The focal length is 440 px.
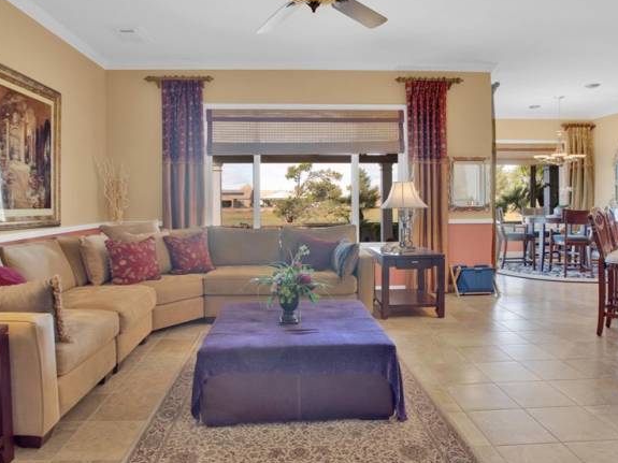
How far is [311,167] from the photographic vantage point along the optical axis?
5.68 metres

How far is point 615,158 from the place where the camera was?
26.2ft

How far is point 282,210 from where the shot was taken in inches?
225

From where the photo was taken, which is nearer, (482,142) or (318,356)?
(318,356)

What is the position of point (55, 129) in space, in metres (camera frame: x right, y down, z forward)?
(-2.47, -1.00, 4.29)

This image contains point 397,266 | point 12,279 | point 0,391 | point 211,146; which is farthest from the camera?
point 211,146

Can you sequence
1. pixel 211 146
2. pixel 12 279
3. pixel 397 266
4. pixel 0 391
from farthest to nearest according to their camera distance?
pixel 211 146
pixel 397 266
pixel 12 279
pixel 0 391

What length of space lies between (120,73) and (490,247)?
5250mm

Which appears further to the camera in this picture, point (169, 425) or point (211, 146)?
point (211, 146)

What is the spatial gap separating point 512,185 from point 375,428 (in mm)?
8957

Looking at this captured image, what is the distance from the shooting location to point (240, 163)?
567 cm

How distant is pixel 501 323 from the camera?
4.16 metres

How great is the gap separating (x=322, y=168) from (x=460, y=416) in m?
3.87

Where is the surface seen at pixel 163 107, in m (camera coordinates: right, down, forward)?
(-1.78, -1.52, 5.35)

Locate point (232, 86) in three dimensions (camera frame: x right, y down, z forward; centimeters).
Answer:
(-96, -183, 545)

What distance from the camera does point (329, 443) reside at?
214cm

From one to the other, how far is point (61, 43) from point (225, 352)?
3.88 metres

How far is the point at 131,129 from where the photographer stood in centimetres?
543

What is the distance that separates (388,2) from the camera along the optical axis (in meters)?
3.78

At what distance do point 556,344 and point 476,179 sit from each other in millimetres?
2726

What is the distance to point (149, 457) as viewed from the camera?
205cm

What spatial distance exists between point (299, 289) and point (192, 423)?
92 centimetres

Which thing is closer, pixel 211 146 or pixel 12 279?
pixel 12 279
